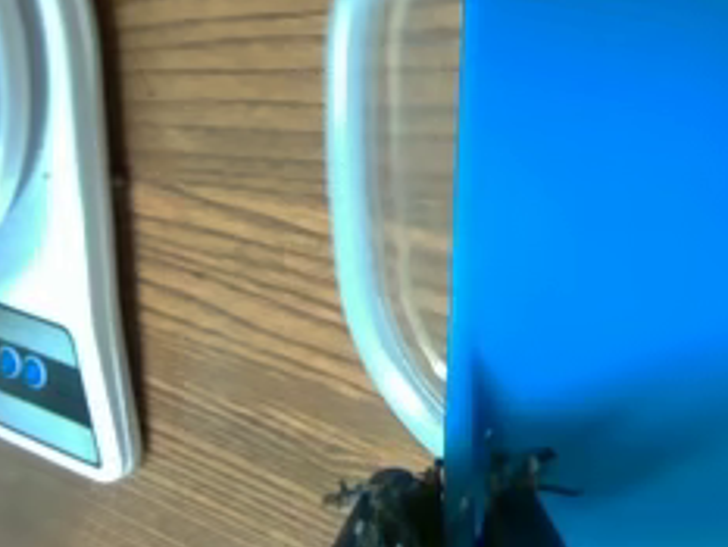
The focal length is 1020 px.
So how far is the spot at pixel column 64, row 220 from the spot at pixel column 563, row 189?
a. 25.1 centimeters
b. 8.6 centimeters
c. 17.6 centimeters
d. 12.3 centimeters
a.

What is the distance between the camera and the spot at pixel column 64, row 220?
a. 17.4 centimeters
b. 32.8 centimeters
b.

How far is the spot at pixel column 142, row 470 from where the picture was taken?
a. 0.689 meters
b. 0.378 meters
b.

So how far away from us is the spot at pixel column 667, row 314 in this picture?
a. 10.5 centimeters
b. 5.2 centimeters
a.

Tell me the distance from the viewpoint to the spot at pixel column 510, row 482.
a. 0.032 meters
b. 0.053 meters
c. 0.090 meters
c.

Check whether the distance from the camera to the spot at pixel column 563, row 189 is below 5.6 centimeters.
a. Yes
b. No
b.

